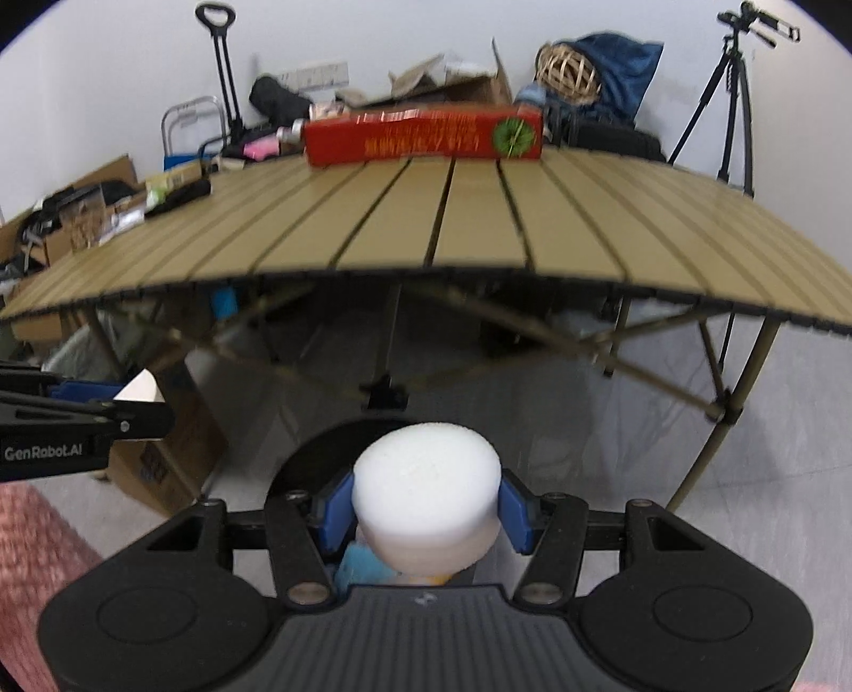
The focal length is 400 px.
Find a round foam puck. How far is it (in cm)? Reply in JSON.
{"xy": [426, 497], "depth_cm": 11.5}
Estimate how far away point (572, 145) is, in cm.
58.0
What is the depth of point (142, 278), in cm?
26.2
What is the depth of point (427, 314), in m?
1.092
